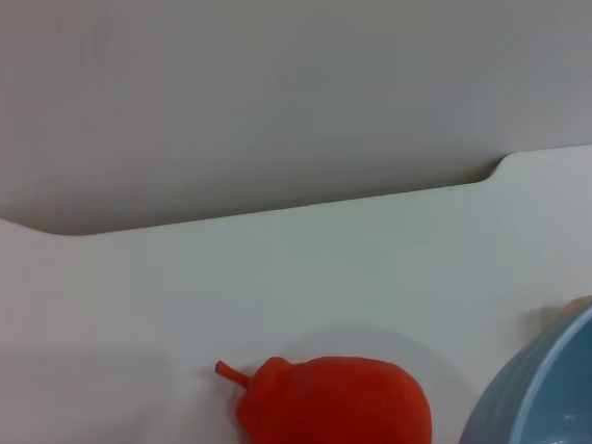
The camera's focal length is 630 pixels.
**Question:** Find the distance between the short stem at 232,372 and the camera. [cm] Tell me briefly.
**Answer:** Along the camera's viewing axis, the short stem at 232,372 is 31.1 cm out.

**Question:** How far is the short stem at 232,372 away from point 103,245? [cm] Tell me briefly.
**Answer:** The straight-line distance between the short stem at 232,372 and point 103,245 is 10.1 cm.

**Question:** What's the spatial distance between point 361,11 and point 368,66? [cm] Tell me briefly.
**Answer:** The actual distance between point 361,11 and point 368,66 is close to 4.2 cm.

